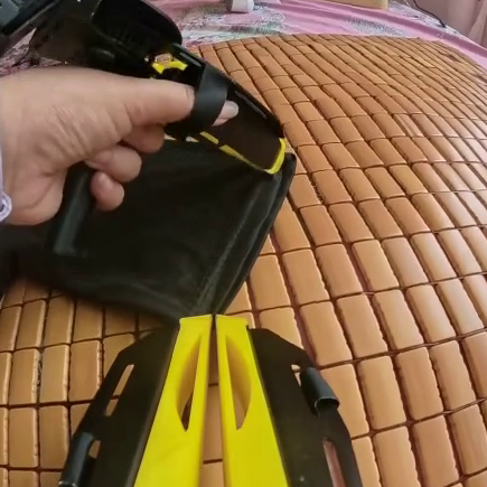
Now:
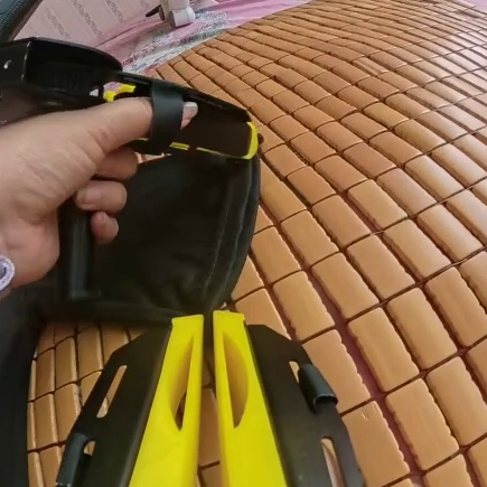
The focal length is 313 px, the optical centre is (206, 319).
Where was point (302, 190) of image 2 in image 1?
[311, 228]
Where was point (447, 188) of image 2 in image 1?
[441, 271]
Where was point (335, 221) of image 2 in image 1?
[333, 268]
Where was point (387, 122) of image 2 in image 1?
[407, 188]
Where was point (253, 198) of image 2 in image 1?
[270, 217]
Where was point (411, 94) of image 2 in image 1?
[437, 168]
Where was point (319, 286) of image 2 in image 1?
[302, 326]
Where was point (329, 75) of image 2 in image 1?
[367, 120]
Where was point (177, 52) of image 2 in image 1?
[225, 37]
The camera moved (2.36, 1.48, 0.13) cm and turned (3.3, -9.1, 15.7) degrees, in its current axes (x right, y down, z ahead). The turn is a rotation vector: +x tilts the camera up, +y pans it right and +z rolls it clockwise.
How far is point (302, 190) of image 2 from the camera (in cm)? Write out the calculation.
In image 1: (311, 228)
Lens distortion: too large to triangulate
Depth by eye ≈ 22.3 cm
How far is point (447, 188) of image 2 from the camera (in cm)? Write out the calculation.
In image 1: (441, 271)
Lens distortion: too large to triangulate
Depth by eye ≈ 17.0 cm
